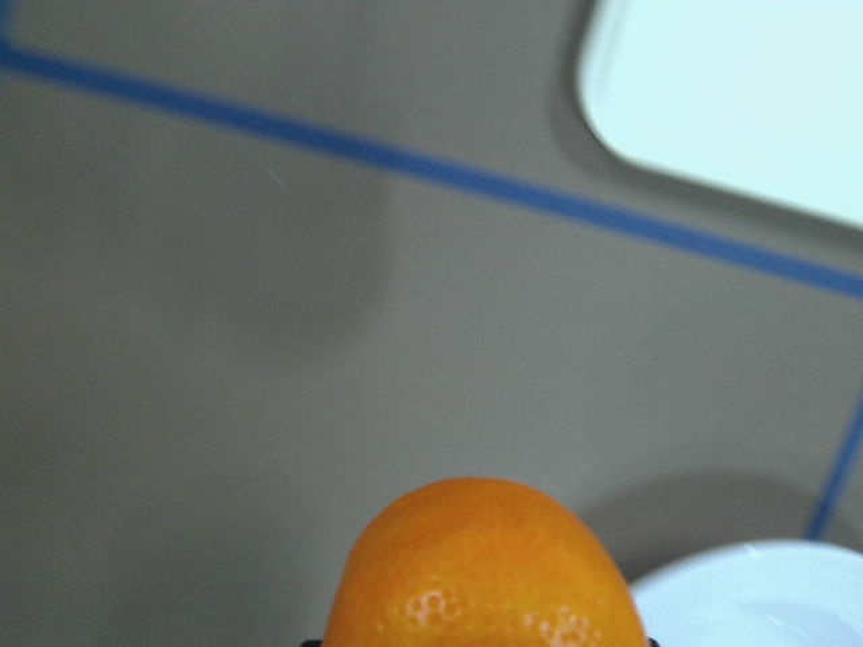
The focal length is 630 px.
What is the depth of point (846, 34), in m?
0.26
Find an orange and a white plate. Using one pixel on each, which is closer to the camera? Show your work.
Orange: at (468, 562), depth ≈ 11.9 cm
White plate: at (762, 593), depth ≈ 28.0 cm
Compare the depths: 11.9 < 28.0
Closer to the camera: orange
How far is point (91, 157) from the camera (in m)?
0.24
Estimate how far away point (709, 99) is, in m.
0.26
